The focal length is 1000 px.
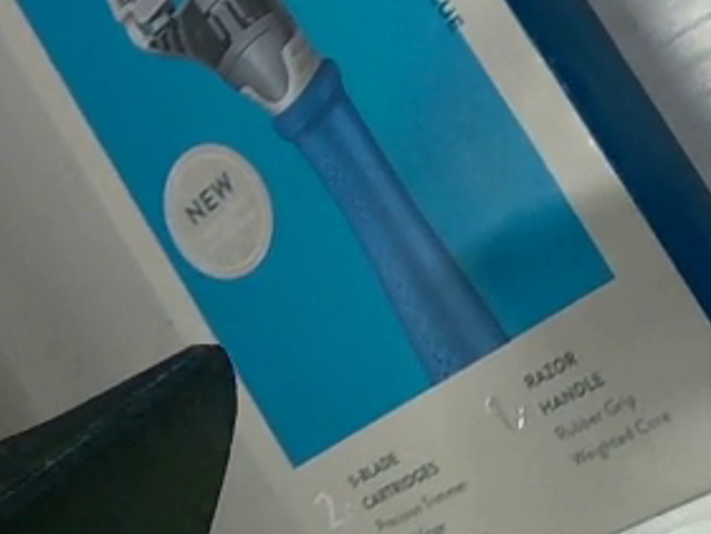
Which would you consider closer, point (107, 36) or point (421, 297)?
point (421, 297)

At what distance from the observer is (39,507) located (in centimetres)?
9.8

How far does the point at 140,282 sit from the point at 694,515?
0.520 feet

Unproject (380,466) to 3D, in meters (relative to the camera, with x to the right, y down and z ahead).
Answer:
(0.006, 0.041, 0.207)

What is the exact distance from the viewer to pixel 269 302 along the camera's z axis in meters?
0.213

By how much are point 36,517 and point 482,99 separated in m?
0.104

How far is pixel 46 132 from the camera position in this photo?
0.951 ft

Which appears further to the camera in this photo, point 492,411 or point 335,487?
point 335,487

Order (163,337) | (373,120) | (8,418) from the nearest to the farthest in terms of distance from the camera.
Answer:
(373,120) < (163,337) < (8,418)

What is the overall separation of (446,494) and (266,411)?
4.5cm

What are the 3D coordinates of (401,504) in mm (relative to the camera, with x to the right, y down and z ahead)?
(10, 49, 207)

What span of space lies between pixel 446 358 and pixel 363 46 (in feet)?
0.198

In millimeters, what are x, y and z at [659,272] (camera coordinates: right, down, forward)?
(51, 1, 161)

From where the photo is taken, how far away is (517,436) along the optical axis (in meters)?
0.186

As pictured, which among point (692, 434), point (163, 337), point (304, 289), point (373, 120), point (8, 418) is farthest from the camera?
point (8, 418)

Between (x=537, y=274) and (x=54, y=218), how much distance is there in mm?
169

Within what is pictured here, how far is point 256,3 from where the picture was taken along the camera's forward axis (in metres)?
0.196

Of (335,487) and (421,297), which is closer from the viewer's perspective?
(421,297)

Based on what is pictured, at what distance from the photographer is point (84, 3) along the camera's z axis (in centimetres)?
22.3

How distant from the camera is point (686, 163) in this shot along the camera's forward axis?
7.30 inches

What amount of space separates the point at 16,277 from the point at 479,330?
6.99 inches

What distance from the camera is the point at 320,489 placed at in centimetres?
21.9

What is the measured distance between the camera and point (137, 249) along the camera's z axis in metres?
0.233
